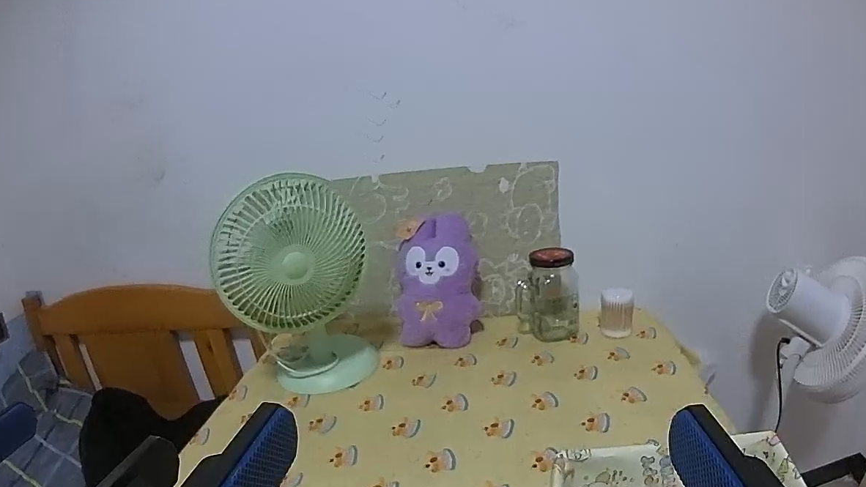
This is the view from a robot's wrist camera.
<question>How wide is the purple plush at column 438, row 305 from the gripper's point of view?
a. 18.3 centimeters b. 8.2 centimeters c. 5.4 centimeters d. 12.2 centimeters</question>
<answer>d. 12.2 centimeters</answer>
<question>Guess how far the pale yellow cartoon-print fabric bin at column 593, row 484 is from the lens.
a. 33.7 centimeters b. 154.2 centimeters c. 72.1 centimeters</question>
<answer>a. 33.7 centimeters</answer>
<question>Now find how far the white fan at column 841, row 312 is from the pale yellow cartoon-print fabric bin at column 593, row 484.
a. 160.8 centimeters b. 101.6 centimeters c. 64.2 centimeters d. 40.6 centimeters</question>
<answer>c. 64.2 centimeters</answer>
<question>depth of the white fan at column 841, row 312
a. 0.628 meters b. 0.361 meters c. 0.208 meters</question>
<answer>a. 0.628 meters</answer>
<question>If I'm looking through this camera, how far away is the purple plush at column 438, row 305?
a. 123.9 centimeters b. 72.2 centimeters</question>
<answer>b. 72.2 centimeters</answer>
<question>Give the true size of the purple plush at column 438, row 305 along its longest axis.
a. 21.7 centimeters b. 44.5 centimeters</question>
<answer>a. 21.7 centimeters</answer>
